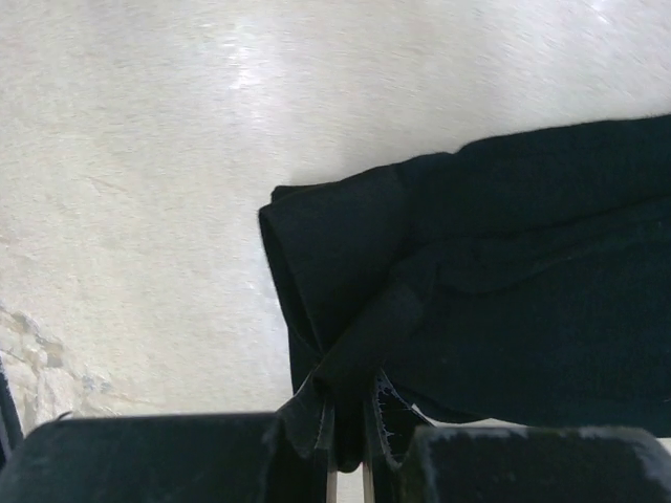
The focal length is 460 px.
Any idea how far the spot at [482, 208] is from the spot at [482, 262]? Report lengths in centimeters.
1.8 cm

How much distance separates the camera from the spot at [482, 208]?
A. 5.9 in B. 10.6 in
A. 5.9 in

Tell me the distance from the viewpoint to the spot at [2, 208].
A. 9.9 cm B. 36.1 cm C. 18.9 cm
C. 18.9 cm

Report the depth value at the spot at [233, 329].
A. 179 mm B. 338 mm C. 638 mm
A. 179 mm

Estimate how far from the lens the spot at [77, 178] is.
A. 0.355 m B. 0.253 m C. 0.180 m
C. 0.180 m

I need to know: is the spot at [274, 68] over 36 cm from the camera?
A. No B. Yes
A. No

